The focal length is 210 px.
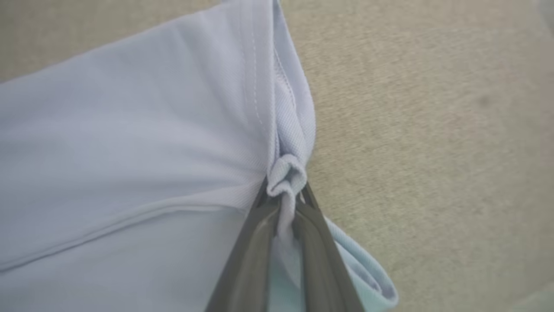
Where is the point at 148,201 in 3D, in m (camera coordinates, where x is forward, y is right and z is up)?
(0.122, -0.074, -0.026)

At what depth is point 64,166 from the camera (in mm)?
120

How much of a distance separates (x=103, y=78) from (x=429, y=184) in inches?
7.82

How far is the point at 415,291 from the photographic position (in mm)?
110

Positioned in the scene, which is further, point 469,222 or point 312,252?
point 469,222

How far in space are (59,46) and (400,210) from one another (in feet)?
0.736

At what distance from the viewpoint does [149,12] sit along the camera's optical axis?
0.129 metres

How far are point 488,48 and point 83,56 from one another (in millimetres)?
251

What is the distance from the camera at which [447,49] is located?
5.03 inches

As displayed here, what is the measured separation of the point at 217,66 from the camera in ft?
0.402

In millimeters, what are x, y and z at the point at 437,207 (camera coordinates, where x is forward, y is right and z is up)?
(115, 87, -28)

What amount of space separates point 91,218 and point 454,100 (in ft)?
0.733

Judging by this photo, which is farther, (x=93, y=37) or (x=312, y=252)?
(x=93, y=37)

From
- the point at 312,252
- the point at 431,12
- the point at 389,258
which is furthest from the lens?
the point at 431,12

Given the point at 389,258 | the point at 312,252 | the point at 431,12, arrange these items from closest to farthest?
the point at 312,252 → the point at 389,258 → the point at 431,12

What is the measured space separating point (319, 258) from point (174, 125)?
107 millimetres

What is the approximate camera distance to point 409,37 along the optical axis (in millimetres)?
129

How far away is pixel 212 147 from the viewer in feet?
0.399

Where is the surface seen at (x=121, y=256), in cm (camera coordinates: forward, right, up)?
(12.1, -8.9, -5.8)

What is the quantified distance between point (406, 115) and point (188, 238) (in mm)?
139

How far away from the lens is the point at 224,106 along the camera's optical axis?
12.2cm

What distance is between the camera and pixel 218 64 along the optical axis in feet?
0.401
